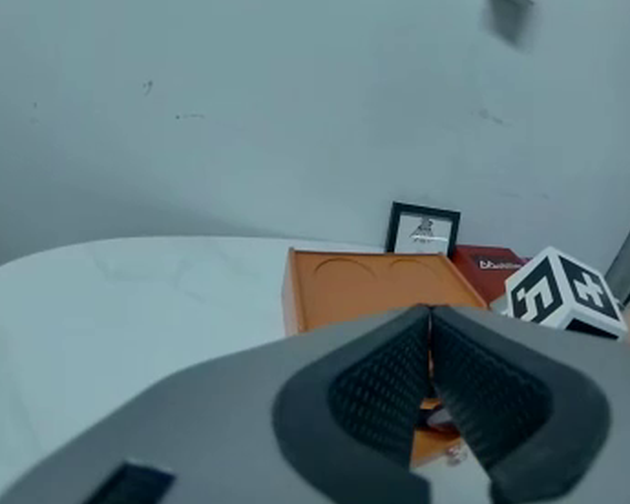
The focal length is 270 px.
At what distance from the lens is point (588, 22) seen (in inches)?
9.72

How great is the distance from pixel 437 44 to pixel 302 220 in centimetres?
38.7

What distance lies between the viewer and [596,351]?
4.9 centimetres

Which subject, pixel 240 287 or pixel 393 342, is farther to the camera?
pixel 240 287

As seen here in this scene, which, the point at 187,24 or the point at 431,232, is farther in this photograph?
the point at 431,232

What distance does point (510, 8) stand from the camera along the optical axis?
10.62 inches

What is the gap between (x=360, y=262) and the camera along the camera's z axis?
39.3 centimetres

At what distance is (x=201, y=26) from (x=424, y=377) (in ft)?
1.568

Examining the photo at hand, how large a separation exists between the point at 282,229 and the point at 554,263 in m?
0.437

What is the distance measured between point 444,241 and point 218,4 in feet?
1.888

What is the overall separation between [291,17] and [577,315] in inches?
18.72

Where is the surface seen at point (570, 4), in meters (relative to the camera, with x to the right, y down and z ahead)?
(0.473, -0.479, 0.235)

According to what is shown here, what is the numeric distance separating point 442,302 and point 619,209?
2.933ft

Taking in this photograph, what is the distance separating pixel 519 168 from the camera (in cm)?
46.3

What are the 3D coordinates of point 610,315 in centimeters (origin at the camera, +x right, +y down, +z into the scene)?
(19.1, 6.1, 12.3)

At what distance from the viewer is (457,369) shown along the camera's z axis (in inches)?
3.59

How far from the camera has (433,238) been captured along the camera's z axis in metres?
0.521

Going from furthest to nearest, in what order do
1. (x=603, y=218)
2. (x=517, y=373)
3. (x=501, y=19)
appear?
(x=603, y=218) → (x=501, y=19) → (x=517, y=373)

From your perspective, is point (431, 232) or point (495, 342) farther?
point (431, 232)

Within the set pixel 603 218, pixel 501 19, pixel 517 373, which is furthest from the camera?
pixel 603 218

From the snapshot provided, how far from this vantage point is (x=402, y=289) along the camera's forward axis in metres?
0.361

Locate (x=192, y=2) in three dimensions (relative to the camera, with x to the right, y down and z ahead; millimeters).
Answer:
(-209, -328, 307)

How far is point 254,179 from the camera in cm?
46.8
